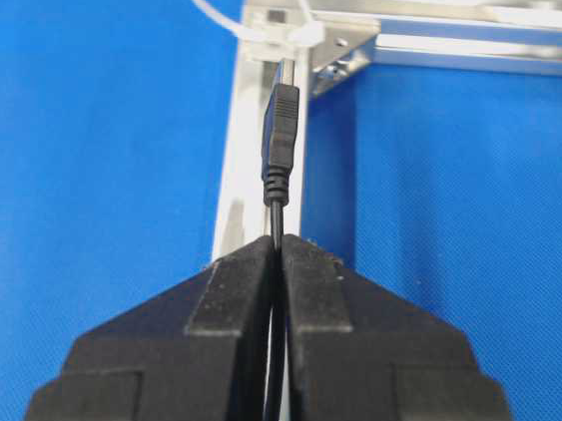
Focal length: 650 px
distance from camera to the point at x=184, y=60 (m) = 0.31
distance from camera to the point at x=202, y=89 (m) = 0.30
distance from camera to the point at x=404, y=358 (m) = 0.08
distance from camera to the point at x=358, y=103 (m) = 0.29
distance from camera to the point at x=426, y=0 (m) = 0.27
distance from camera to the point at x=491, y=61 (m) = 0.29
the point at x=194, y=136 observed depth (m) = 0.29
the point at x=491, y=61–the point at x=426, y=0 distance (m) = 0.04
